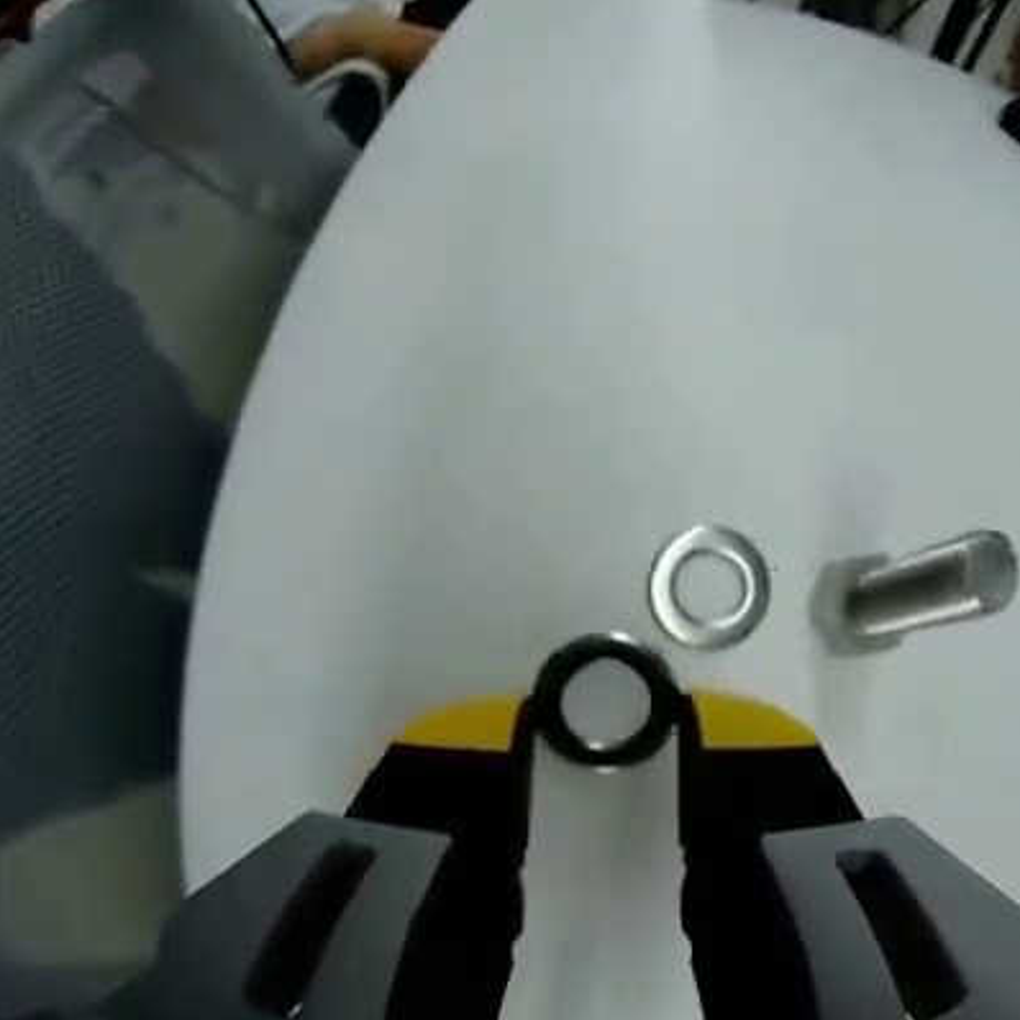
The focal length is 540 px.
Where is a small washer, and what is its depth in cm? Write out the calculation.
Location: (718, 544)
Edge pixels: (708, 526), (708, 647)
Apparent size = 647 - 526 = 121 px
Real size ~ 3.6 cm
Depth = focal length * real size / apparent size = 540 * 3.6 / 121 = 16.1 cm
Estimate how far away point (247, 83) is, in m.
0.158
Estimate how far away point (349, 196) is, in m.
0.208
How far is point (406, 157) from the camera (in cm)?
21.8
